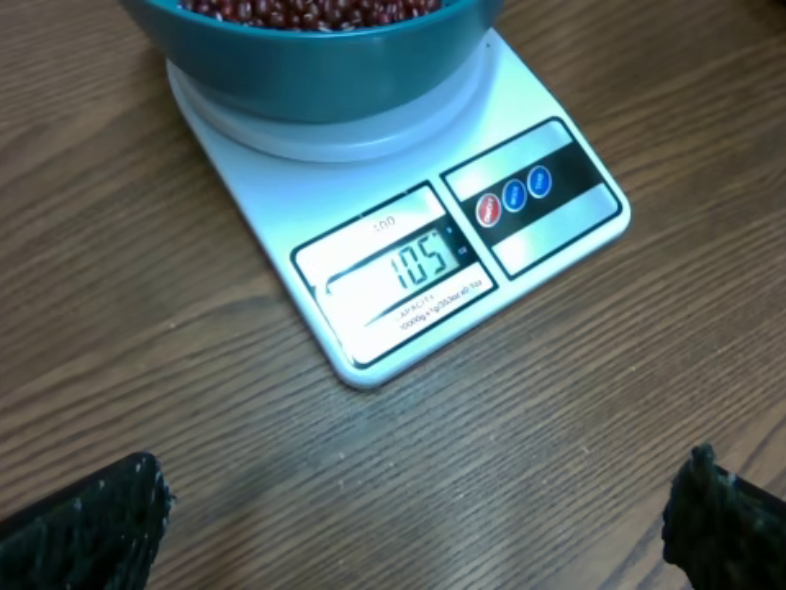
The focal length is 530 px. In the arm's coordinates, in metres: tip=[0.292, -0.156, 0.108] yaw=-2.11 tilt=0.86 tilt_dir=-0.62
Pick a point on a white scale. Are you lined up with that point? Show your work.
White scale: pixel (420, 207)
Where the gripper would land if it went straight down: (397, 502)
Error right in the picture ≈ 0.005 m
Error up in the picture ≈ 0.116 m
Picture right, in the arm's axes = (cos(yaw), sin(yaw)) = (cos(-2.11), sin(-2.11)) = (-0.513, -0.858)
Picture up, in the arm's axes = (-sin(yaw), cos(yaw)) = (0.858, -0.513)
Move = error right × picture right + error up × picture up = 0.005 × (-0.513, -0.858) + 0.116 × (0.858, -0.513) = (0.097, -0.064) m
New position = tip + move = (0.292, -0.156) + (0.097, -0.064) = (0.389, -0.220) m
Length of the move = √(0.097² + (-0.064)²) = 0.116 m
Lined up (within 0.02 m)? 0.116 ≥ 0.02, so no
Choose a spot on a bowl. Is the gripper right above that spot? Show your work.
Bowl: pixel (303, 76)
Where the gripper would land if it went straight down: (397, 502)
Error right in the picture ≈ -0.036 m
Error up in the picture ≈ 0.121 m
Picture right, in the arm's axes = (cos(yaw), sin(yaw)) = (cos(-2.11), sin(-2.11)) = (-0.513, -0.858)
Picture up, in the arm's axes = (-sin(yaw), cos(yaw)) = (0.858, -0.513)
Move = error right × picture right + error up × picture up = -0.036 × (-0.513, -0.858) + 0.121 × (0.858, -0.513) = (0.122, -0.031) m
New position = tip + move = (0.292, -0.156) + (0.122, -0.031) = (0.414, -0.187) m
Length of the move = √(0.122² + (-0.031)²) = 0.126 m
Lined up (within 0.02 m)? 0.126 ≥ 0.02, so no
